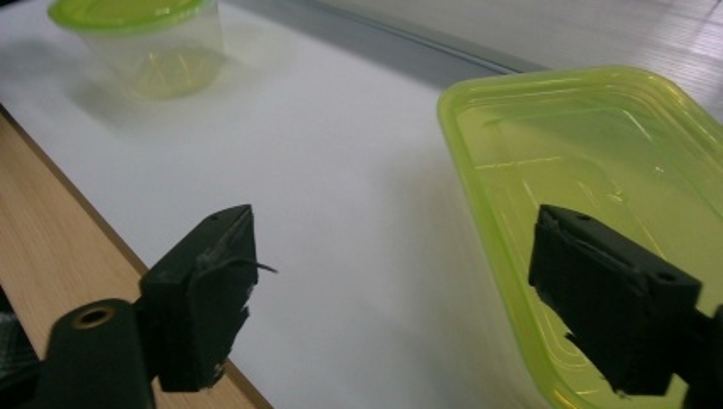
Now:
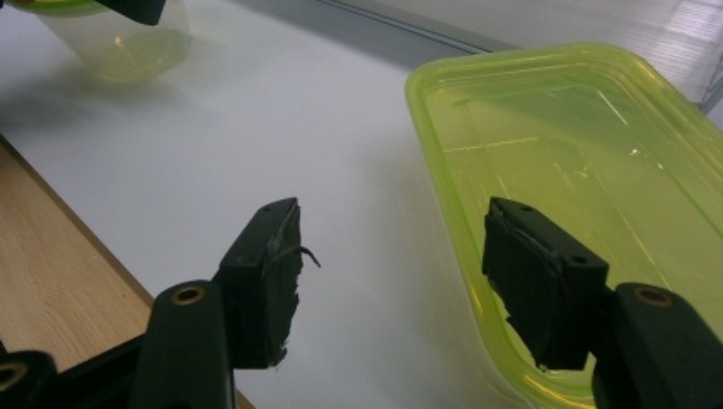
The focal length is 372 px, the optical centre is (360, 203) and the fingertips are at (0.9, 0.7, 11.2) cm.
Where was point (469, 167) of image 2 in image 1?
[500, 184]
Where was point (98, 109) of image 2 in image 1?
[127, 124]
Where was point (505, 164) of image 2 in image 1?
[533, 182]
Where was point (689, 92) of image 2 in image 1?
[719, 116]
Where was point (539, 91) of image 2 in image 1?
[568, 112]
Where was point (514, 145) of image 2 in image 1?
[540, 164]
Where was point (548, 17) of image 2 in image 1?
[572, 38]
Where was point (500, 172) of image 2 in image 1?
[530, 190]
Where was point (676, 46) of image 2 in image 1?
[700, 69]
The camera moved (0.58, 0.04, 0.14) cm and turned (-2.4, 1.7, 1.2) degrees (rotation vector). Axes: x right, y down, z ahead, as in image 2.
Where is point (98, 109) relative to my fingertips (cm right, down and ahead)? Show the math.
Same point in image 1: (127, 124)
Lens distortion: small
Corrected for the turn = (127, 124) rotated by (2.4, -1.7, -1.2) degrees = (107, 111)
Shift in x = 107 - 98 = 9 px, too small to triangulate
Depth ≈ 25.5 cm
Right of the camera ≈ -18.2 cm
Down from the camera ≈ -6.5 cm
Offset = (right, down, depth) - fingertips = (-18.2, -6.5, 25.5) - (0.9, 0.7, 11.2) = (-19.1, -7.2, 14.3) cm
If I closed now, would that point be between the fingertips? no
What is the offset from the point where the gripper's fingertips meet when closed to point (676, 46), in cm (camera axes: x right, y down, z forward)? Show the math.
Same point in image 1: (700, 69)
Lens distortion: small
Corrected for the turn = (700, 69) rotated by (2.4, -1.7, -1.2) degrees = (683, 48)
Shift in x = 683 - 676 = 7 px, too small to triangulate
Depth ≈ 23.2 cm
Right of the camera ≈ 19.9 cm
Down from the camera ≈ -9.9 cm
Offset = (right, down, depth) - fingertips = (19.9, -9.9, 23.2) - (0.9, 0.7, 11.2) = (19.0, -10.6, 12.0) cm
If I closed now, would that point be between the fingertips? no
